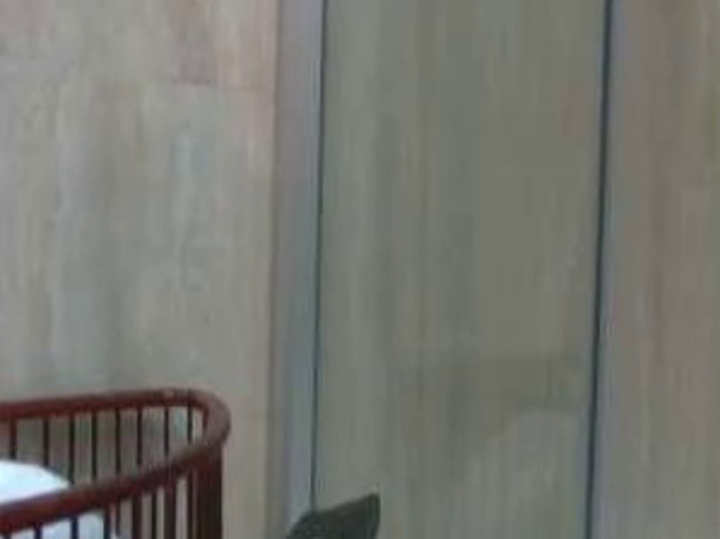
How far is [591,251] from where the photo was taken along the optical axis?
0.92 m

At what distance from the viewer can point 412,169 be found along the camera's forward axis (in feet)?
2.58

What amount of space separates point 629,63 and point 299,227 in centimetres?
47.1

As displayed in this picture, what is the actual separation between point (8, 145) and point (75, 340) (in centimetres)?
11.9

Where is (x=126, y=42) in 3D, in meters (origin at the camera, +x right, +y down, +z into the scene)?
(-0.179, -0.134, 0.670)

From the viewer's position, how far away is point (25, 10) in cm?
63.9

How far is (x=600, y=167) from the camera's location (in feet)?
3.02

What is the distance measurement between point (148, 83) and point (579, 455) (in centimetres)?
56.9

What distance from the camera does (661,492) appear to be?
1.01 metres

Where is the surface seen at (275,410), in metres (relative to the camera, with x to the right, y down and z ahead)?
(-0.072, 0.095, 0.736)

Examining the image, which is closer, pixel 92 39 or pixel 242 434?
pixel 92 39

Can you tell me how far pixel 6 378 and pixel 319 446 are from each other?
249 mm

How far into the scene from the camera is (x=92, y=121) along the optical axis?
2.175ft

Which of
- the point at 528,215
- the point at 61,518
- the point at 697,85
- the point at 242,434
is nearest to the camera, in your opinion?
the point at 61,518

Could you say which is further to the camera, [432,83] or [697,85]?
[697,85]

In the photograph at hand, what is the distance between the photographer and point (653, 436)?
3.256 ft

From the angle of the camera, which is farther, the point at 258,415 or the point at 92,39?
the point at 258,415

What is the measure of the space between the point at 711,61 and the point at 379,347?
23.80 inches

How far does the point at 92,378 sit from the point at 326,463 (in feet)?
0.67

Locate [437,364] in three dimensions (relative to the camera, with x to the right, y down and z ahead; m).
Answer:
(0.080, 0.074, 0.817)

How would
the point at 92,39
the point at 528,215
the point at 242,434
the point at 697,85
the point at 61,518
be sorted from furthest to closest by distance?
the point at 697,85 > the point at 528,215 > the point at 242,434 > the point at 92,39 > the point at 61,518

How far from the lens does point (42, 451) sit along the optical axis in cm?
64.7

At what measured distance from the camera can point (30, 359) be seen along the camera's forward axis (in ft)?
2.15
